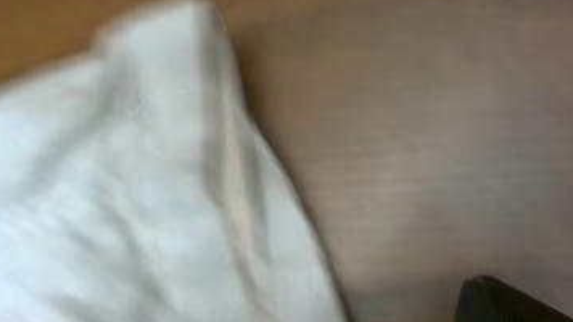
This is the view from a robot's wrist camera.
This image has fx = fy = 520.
Measured from the fingertips, the cloth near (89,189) is 138 millimeters away.
